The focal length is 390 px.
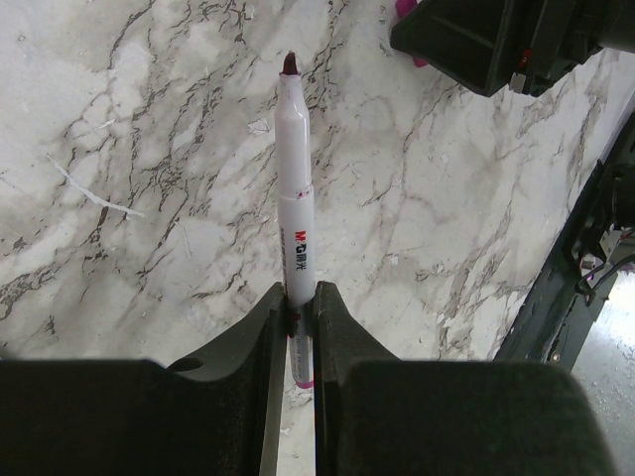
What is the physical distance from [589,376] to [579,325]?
0.07 m

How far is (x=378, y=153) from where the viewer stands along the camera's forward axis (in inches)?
9.58

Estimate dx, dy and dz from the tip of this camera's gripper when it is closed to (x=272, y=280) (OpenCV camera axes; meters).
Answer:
(-0.020, 0.002, 0.065)

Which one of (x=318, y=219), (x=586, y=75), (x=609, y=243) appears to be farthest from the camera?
(x=609, y=243)

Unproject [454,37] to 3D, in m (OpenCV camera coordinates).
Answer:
(0.071, -0.109, 0.204)

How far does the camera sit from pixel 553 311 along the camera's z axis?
37.3cm

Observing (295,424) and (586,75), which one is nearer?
(295,424)

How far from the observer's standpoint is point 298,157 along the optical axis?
0.309ft

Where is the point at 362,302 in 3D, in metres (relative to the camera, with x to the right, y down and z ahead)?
(0.026, 0.038, 0.249)

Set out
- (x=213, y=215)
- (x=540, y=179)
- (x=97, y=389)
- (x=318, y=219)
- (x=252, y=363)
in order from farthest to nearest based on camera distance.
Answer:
1. (x=540, y=179)
2. (x=318, y=219)
3. (x=213, y=215)
4. (x=252, y=363)
5. (x=97, y=389)

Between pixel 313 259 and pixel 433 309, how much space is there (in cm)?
19.5

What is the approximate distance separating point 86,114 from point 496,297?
310 millimetres

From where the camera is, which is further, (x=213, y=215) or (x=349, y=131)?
(x=349, y=131)

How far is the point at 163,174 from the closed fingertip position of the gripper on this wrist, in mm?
88

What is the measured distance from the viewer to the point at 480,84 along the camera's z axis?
0.20 metres

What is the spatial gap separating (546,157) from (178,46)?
313 mm

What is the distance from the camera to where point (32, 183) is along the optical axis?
15.3 centimetres

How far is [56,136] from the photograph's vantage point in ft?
0.51

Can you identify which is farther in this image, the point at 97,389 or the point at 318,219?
the point at 318,219

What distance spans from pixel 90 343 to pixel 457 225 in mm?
243

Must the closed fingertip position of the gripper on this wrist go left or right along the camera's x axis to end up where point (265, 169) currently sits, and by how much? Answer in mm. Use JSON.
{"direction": "left", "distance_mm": 22}

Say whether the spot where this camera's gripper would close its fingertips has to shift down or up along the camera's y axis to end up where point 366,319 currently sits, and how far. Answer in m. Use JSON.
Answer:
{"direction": "down", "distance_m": 0.031}

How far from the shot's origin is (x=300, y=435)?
0.769 ft

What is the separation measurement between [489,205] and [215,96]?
223mm

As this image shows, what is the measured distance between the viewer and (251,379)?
2.52 inches

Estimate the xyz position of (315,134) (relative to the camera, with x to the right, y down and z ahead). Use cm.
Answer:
(-0.3, -6.1, 21.8)

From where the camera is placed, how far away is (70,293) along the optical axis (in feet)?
0.54
